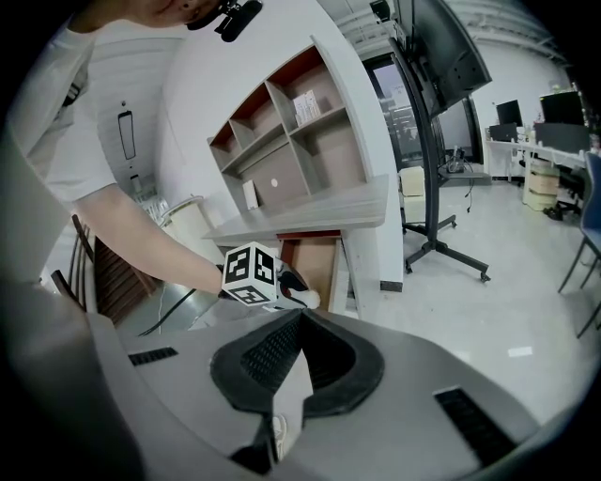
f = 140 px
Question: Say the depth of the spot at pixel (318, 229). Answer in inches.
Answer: 10.5 in

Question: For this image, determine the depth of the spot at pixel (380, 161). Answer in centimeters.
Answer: 49.0 cm

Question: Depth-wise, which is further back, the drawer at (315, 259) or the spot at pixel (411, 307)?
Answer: the spot at pixel (411, 307)

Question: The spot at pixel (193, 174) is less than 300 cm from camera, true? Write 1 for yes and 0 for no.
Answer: 1

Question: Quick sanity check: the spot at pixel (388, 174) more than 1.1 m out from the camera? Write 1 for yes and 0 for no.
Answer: 0

